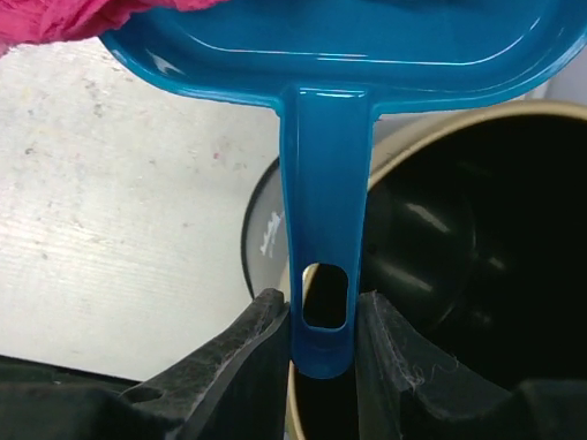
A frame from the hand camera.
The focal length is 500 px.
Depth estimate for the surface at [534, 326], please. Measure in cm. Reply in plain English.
The depth is 35.4 centimeters.
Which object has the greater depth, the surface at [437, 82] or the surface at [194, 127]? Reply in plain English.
The surface at [194, 127].
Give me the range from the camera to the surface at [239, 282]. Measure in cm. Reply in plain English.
I'd estimate 46.6 centimeters.
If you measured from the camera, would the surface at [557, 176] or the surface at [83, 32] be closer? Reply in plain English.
The closer one is the surface at [83, 32].
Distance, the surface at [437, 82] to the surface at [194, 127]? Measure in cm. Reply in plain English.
About 34.9 centimeters apart.
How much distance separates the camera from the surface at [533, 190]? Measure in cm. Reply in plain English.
Around 34.0 centimeters.
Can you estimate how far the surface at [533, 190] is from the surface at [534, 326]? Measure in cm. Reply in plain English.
My estimate is 10.1 centimeters.
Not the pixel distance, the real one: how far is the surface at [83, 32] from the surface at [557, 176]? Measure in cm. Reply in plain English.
Best guess: 28.4 centimeters.
